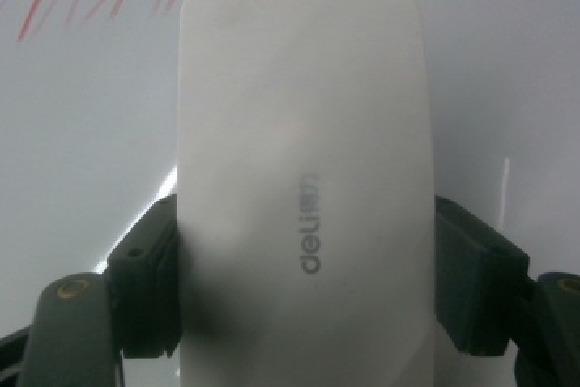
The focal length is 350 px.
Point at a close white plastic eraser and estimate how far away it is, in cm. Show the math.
Position in the image: (307, 198)
Endpoints: (179, 194), (431, 194)
Size in pixels = 431 - 179 = 252 px
True size ≈ 6.2 cm
Depth = focal length * true size / size in pixels = 350 * 6.2 / 252 = 8.6 cm
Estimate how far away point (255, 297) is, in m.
0.084
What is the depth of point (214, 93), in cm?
8.7
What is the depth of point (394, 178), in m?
0.085
